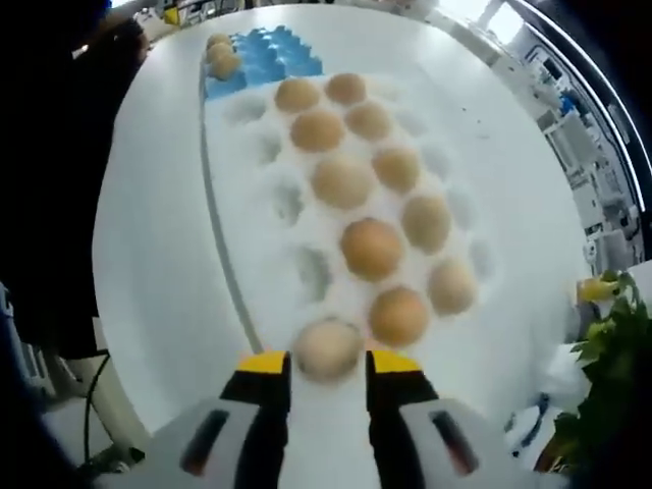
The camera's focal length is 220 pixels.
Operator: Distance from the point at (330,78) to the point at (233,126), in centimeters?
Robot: 12.0 cm
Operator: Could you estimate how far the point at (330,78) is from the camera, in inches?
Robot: 7.0 in
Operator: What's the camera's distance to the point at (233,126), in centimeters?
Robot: 15.2 cm
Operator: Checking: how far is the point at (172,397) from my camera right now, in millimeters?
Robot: 125 mm
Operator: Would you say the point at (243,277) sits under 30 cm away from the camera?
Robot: yes
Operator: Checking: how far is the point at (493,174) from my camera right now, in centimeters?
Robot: 23.1 cm
